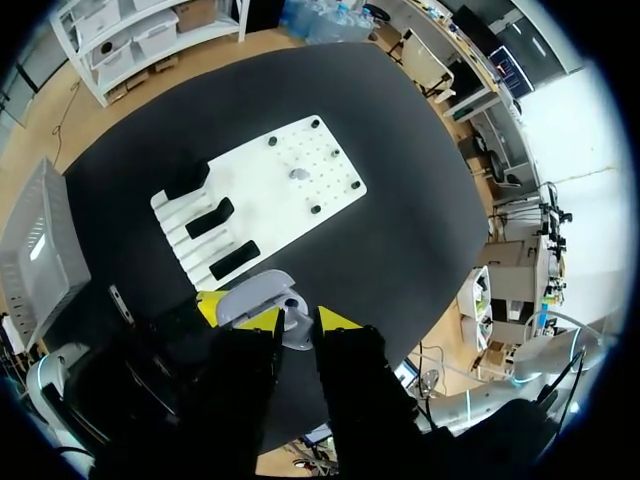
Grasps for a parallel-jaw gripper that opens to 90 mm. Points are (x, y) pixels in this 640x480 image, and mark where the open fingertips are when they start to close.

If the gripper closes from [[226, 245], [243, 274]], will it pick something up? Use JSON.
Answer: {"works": true}

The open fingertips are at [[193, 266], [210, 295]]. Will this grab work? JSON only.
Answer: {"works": false, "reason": "misses"}

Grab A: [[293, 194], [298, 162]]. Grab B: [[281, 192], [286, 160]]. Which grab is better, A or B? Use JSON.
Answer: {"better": "A", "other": "slips"}

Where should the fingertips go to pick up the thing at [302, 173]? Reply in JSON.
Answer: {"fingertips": [[282, 170], [311, 186]]}

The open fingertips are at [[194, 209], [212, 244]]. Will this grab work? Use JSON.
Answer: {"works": true}

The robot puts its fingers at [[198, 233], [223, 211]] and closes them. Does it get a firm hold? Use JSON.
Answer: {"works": false, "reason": "too_narrow"}

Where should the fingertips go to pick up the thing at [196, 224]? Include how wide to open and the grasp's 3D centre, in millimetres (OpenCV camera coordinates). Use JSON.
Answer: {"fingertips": [[204, 207], [220, 235]], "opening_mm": 43, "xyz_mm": [-123, -16, 253]}

